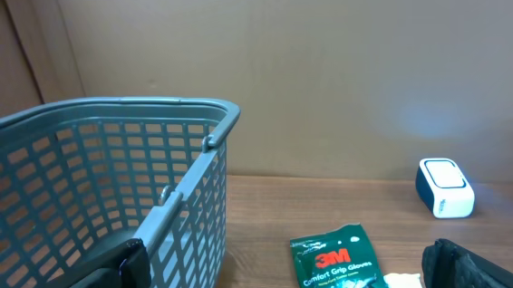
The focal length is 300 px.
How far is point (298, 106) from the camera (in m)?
0.708
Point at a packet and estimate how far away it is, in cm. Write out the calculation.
Location: (343, 285)
Edge pixels: (300, 286), (379, 267)
Span in pixels = sqrt((379 - 300)**2 + (286 - 267)**2) = 81 px
Real span ~ 12.6 cm
Distance from the camera = focal length * real span / span in pixels = 300 * 12.6 / 81 = 46.7 cm
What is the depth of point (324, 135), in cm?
73.5
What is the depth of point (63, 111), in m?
0.447
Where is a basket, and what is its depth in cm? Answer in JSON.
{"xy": [103, 154], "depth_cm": 50.3}
